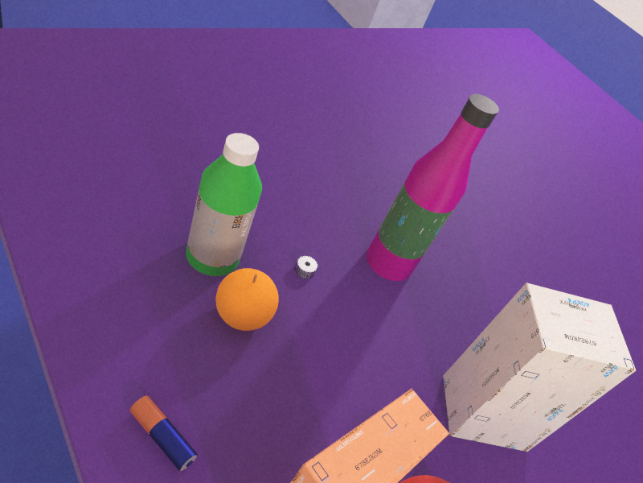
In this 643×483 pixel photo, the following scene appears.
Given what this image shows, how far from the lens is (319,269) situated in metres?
0.654

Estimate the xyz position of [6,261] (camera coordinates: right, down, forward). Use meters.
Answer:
(-0.809, 0.051, 1.484)

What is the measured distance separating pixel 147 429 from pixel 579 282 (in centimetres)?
59.2

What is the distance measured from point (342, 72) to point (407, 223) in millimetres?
442

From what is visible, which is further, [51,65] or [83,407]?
[51,65]

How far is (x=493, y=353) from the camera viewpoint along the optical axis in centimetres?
51.8

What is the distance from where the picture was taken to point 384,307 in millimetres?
645

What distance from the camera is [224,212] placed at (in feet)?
1.760

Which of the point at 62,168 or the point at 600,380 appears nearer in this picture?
the point at 600,380

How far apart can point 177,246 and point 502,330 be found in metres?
0.338

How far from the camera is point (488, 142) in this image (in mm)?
962

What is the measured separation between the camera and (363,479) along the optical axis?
0.319 meters

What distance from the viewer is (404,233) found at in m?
0.626

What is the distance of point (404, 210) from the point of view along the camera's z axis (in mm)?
613

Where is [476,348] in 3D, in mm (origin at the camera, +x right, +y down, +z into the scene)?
(148, 102, 552)

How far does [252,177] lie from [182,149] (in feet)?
0.738
